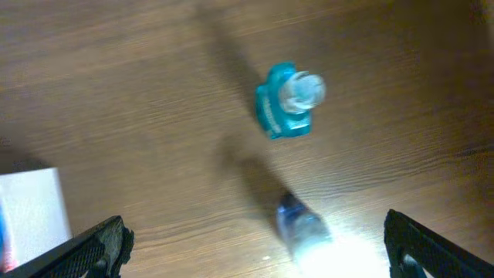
The blue bottle at (x=290, y=93) lies at roughly 21.8 cm from the camera.
In the wrist camera image, pointing straight at the blue bottle at (x=290, y=93) requires the gripper to move up.
With respect to the gripper tips, the lateral displacement of the blue bottle at (x=290, y=93) is 3.9 cm right.
